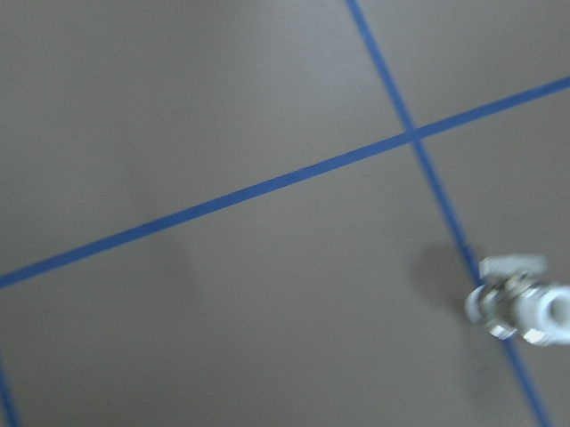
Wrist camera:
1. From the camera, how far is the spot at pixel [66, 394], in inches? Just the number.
13.1
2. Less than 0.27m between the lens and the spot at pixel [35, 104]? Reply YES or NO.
NO
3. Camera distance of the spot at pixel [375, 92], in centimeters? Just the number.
36.8
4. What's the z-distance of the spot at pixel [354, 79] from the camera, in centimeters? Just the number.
37.0
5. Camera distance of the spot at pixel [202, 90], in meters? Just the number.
0.366
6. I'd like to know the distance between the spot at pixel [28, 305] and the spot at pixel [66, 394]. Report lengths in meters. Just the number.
0.080
